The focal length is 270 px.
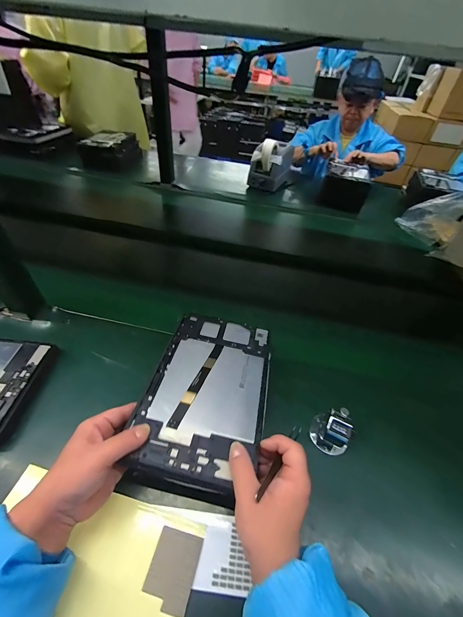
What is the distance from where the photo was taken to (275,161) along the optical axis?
939mm

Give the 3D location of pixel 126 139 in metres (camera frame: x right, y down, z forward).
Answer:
(-0.425, -0.681, 1.080)

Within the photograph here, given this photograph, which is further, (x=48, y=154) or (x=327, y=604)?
(x=48, y=154)

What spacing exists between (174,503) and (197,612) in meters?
0.094

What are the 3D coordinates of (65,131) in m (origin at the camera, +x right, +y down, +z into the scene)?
(-0.709, -0.757, 1.143)

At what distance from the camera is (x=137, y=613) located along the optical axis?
26.0 centimetres

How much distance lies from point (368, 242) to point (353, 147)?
0.534 m

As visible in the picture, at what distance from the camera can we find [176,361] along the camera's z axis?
38.8cm

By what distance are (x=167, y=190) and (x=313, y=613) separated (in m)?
1.053

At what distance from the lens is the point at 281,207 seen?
3.395 feet

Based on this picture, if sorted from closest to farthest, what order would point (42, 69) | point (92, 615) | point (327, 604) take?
point (327, 604), point (92, 615), point (42, 69)

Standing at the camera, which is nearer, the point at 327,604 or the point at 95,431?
the point at 327,604

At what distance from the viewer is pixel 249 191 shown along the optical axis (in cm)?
101.6

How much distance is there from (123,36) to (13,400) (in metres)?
1.394

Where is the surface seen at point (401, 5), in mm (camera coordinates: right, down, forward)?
(728, -1292, 1144)

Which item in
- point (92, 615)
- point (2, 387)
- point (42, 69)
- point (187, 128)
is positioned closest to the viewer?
point (92, 615)

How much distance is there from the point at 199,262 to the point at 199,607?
83.6cm

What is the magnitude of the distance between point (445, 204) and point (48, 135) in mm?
1394

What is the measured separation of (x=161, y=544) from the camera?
294 mm

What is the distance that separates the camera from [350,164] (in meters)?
1.028

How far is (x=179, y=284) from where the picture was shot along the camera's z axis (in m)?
0.995

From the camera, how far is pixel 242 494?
0.870 ft
